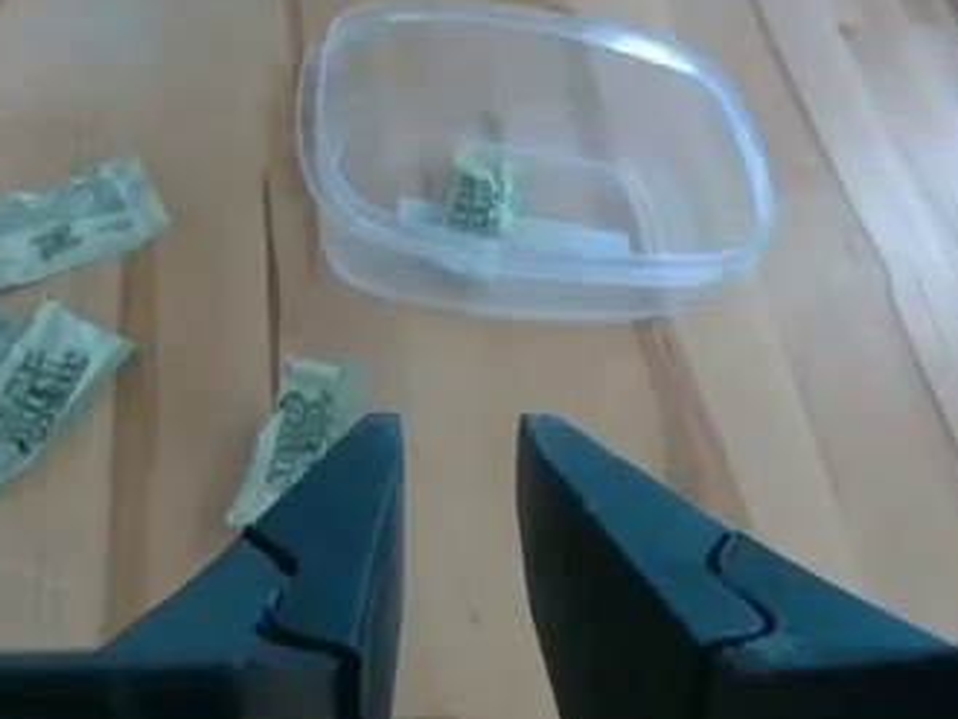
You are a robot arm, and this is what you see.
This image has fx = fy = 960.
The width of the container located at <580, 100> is 10 centimetres.
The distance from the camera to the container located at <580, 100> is 36 centimetres.
